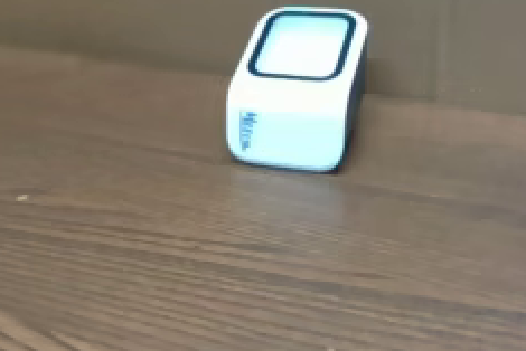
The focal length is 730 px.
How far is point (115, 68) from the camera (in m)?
0.778
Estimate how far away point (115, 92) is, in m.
0.709
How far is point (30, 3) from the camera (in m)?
0.859
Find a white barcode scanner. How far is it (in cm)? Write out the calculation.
Position in the image: (296, 86)
Opposite edges: (234, 80), (360, 94)
Apparent size = sqrt((360 - 234)**2 + (94 - 80)**2) = 127 px
Real size ~ 9.3 cm
Depth = focal length * real size / apparent size = 730 * 9.3 / 127 = 53.5 cm
